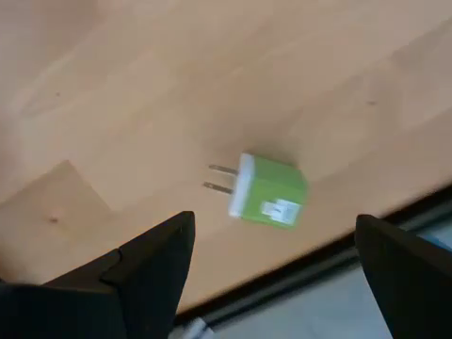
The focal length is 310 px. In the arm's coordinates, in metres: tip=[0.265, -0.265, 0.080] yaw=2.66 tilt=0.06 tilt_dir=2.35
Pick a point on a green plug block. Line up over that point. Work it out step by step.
Green plug block: pixel (266, 192)
Where the gripper would land: (256, 161)
Offset right in the image: about 0.005 m
Offset up in the image: about -0.013 m
Image right, in the arm's axes = (cos(yaw), sin(yaw)) = (cos(2.66), sin(2.66)) = (-0.886, 0.463)
Image up, in the arm's axes = (-sin(yaw), cos(yaw)) = (-0.463, -0.886)
Move = offset right * image right + offset up * image up = 0.005 * (-0.886, 0.463) + (-0.013) * (-0.463, -0.886) = (0.002, 0.014) m
Goal = tip + move = (0.265, -0.265) + (0.002, 0.014) = (0.267, -0.251) m
Distance to move = sqrt(0.002^2 + 0.014^2) = 0.014 m
Lined up to begin with (within 0.02 m)? 0.014 < 0.02, so yes
